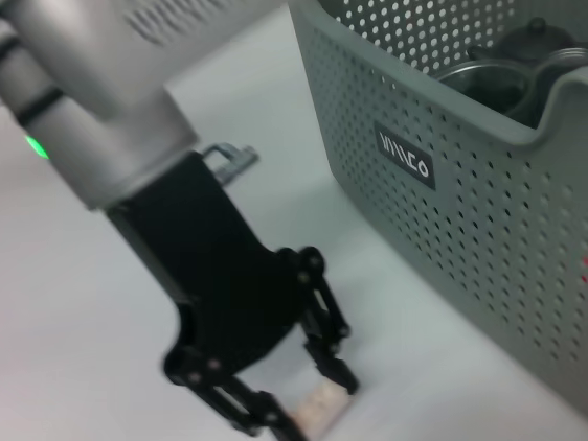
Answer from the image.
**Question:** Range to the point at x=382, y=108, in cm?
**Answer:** About 33.1 cm.

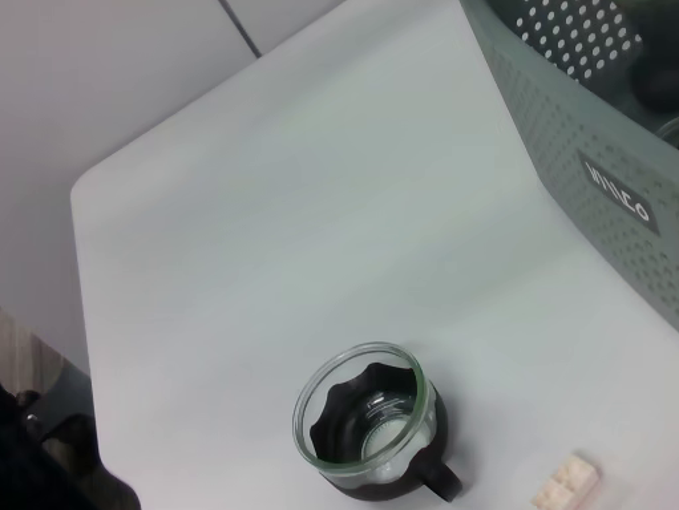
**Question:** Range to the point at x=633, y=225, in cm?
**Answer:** About 35.5 cm.

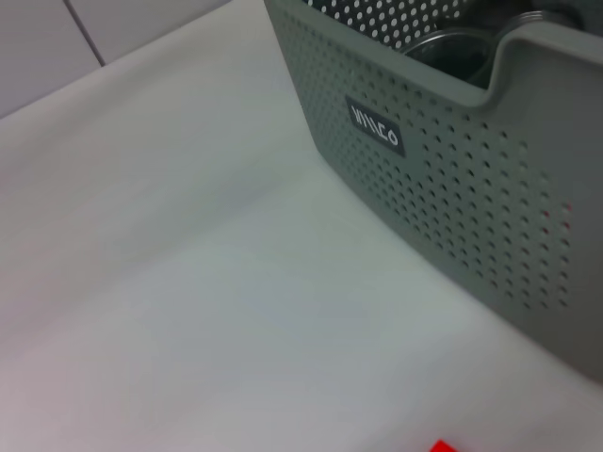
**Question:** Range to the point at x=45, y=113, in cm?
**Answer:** About 70.0 cm.

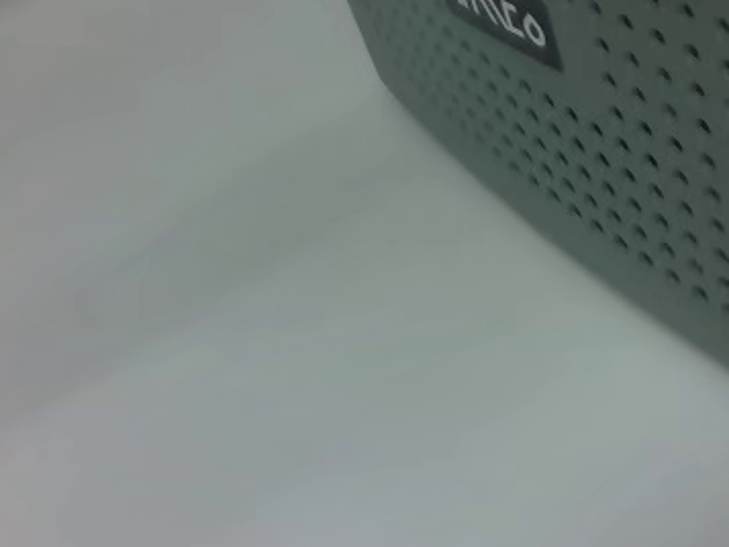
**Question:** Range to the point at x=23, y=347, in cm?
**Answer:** About 45.7 cm.

